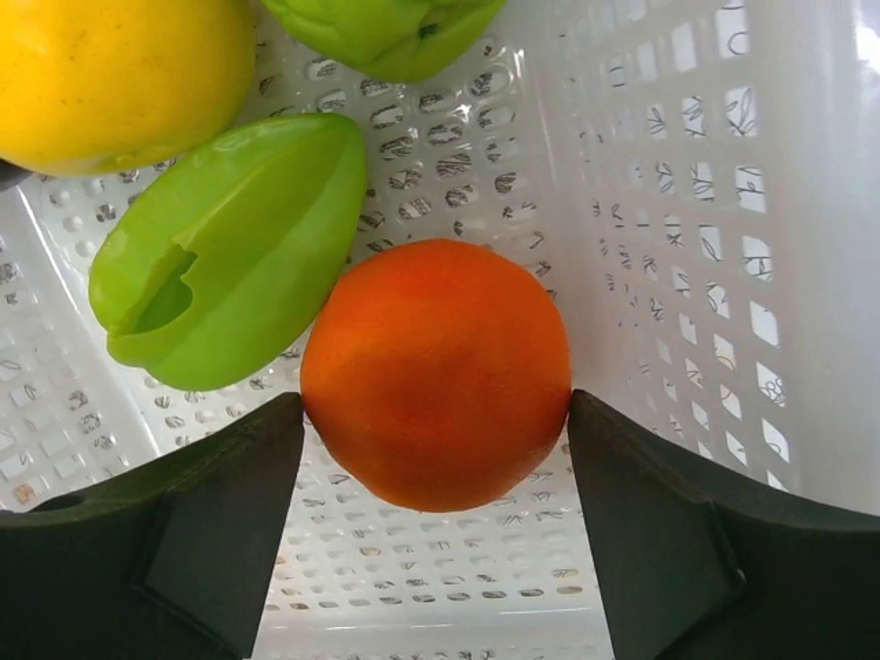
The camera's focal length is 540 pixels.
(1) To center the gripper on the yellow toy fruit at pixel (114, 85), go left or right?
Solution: Left
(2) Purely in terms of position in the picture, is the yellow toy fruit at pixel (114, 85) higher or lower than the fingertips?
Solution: Higher
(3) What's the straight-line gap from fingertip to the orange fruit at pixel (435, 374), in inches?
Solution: About 1.0 in
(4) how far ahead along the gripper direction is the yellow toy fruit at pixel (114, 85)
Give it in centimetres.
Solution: About 2.5 cm
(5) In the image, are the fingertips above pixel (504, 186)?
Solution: No
